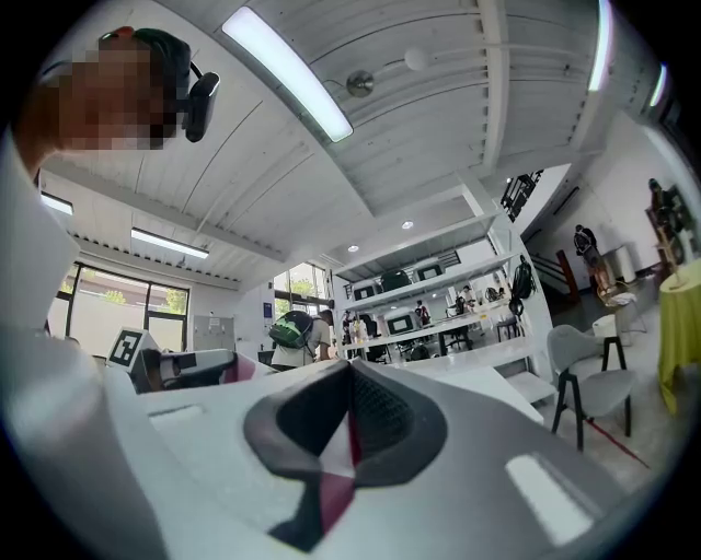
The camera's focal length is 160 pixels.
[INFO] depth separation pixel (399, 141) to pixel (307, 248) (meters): 1.55
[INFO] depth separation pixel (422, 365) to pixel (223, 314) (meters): 1.67
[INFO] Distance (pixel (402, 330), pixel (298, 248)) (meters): 2.50
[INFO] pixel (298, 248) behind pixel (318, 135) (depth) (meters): 1.84
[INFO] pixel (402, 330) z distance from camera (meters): 1.52
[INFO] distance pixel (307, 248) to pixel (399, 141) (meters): 2.29
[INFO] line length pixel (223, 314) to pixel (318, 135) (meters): 3.93
